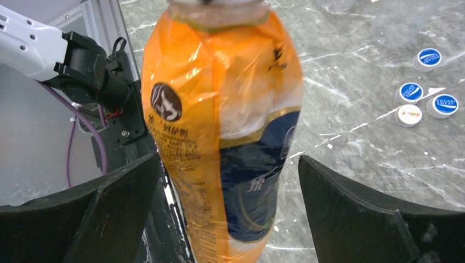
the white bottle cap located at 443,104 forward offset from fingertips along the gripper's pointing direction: 5.8 in
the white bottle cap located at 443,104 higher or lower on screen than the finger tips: higher
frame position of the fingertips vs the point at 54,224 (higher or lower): higher
